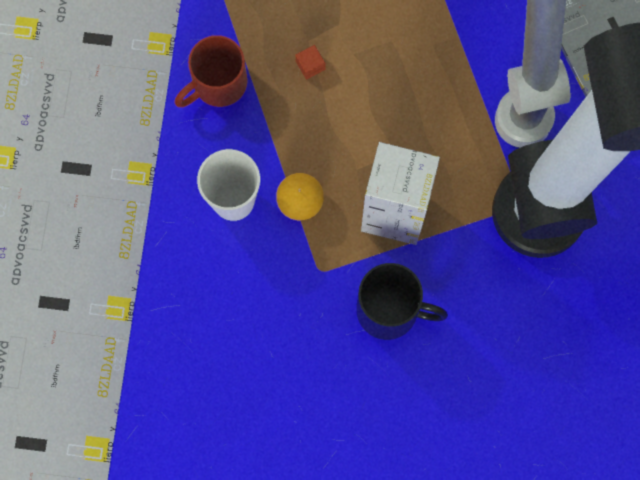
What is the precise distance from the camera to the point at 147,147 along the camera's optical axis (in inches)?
105.98

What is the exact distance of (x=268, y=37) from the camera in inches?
80.11

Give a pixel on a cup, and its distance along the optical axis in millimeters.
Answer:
[229,183], 1986 millimeters

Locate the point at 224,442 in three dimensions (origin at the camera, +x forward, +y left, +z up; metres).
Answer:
(1.915, 0.123, -0.261)

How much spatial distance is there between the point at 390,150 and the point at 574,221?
0.797 ft

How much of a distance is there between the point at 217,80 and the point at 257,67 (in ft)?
0.189

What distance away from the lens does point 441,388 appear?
1.930 meters

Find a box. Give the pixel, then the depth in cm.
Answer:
[398,193], 178.3 cm

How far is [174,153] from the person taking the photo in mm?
2000

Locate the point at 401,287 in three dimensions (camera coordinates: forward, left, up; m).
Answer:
(1.955, -0.107, -0.063)

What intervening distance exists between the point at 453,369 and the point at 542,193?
28.4cm

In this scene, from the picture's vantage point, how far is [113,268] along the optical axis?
8.672 feet

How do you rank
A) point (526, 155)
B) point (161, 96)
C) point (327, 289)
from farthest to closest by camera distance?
1. point (161, 96)
2. point (327, 289)
3. point (526, 155)

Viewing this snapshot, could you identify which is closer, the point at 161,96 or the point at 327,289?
the point at 327,289

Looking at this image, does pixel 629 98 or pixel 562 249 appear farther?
pixel 562 249

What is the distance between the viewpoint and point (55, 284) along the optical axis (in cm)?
263.7

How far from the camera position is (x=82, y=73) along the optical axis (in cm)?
272.3

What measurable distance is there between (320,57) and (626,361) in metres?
0.571

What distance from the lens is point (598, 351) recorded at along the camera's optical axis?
1941 millimetres
